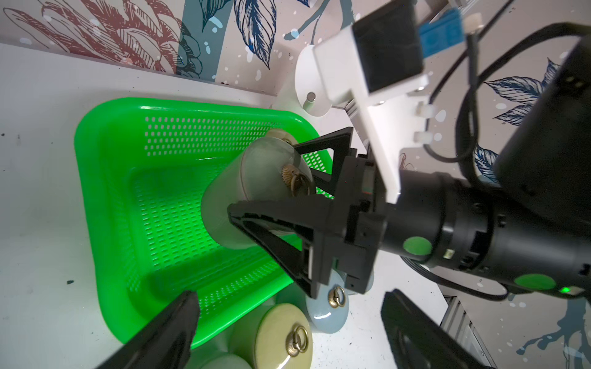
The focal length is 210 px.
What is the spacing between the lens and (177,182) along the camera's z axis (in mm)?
330

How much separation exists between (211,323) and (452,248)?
8.13 inches

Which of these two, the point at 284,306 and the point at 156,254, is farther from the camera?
the point at 156,254

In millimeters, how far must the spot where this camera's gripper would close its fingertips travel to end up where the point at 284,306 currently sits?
185

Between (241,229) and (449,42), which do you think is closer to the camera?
(449,42)

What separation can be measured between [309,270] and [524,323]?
841 millimetres

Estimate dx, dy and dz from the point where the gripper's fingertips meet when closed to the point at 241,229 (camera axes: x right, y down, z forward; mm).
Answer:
(-37, -17, 56)

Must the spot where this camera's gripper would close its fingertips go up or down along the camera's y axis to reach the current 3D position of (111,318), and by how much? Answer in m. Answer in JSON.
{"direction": "down", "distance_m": 0.051}

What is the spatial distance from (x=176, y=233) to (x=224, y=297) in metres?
0.119

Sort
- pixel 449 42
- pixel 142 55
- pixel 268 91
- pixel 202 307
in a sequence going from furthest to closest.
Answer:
1. pixel 268 91
2. pixel 142 55
3. pixel 202 307
4. pixel 449 42

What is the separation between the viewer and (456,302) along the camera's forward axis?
664mm

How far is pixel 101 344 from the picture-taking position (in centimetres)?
21.6

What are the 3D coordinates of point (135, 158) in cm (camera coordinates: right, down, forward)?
(-21.7, -2.9, 28.8)

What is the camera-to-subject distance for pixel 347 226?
0.108m

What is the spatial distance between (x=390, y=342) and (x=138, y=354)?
0.094m

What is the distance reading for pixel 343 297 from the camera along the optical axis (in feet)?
0.984

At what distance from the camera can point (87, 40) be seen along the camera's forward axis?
1.092 ft

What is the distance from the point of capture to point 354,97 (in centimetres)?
10.2

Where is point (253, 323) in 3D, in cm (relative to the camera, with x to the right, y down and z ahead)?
(-4.4, 15.4, 23.8)

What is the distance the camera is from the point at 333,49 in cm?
9.7

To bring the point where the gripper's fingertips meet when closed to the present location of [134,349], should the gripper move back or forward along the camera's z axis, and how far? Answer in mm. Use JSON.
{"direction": "back", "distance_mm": 34}

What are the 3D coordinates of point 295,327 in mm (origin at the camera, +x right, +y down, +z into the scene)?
(4, 162, 243)

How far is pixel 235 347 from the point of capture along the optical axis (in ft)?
0.812

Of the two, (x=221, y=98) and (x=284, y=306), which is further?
(x=221, y=98)

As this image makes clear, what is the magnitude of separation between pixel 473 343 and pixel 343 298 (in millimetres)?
632

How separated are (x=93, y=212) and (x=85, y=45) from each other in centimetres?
31.9

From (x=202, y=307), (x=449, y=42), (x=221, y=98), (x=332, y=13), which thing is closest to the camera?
(x=449, y=42)
